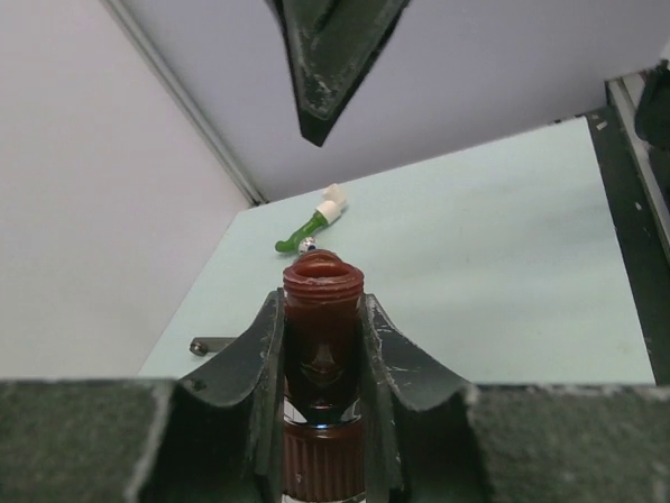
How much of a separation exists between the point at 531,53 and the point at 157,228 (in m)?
0.696

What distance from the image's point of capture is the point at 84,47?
0.729 metres

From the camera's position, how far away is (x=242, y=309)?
707 mm

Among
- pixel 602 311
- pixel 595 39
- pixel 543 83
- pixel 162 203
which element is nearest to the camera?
pixel 602 311

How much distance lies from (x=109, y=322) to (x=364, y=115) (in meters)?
0.572

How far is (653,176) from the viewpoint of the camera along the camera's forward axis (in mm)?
505

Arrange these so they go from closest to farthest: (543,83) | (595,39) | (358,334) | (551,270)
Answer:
(358,334)
(551,270)
(595,39)
(543,83)

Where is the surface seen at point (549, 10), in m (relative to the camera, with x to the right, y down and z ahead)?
(0.313, -0.352, 0.637)

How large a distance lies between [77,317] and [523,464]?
2.431 ft

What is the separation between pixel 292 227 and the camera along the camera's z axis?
82.9 centimetres

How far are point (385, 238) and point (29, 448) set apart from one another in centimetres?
64.3

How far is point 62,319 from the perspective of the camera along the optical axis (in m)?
0.629

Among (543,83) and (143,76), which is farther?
(143,76)

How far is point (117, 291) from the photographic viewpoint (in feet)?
2.334

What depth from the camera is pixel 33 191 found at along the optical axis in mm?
623

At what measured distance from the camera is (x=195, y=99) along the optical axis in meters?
0.901

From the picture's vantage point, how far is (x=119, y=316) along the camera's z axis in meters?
0.706

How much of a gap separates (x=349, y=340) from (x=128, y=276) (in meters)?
0.723

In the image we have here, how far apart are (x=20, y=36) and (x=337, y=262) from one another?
30.36 inches

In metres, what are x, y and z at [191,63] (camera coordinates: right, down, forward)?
(-0.280, -0.366, 0.846)

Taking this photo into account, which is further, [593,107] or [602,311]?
[593,107]

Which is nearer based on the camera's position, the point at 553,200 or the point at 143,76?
the point at 553,200

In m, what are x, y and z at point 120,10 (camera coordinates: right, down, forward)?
(-0.389, -0.436, 0.784)
